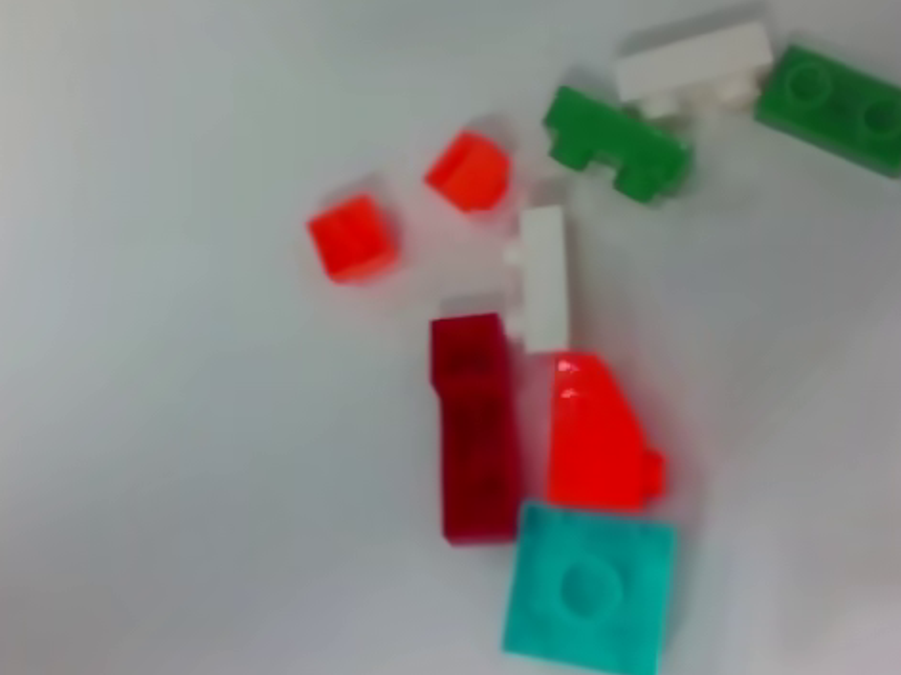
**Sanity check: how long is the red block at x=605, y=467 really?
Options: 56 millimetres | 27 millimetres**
27 millimetres

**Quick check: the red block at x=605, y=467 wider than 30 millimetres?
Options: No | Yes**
No

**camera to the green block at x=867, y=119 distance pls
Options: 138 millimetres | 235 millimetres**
235 millimetres

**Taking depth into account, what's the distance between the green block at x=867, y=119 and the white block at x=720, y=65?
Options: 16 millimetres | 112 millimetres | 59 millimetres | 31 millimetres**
31 millimetres

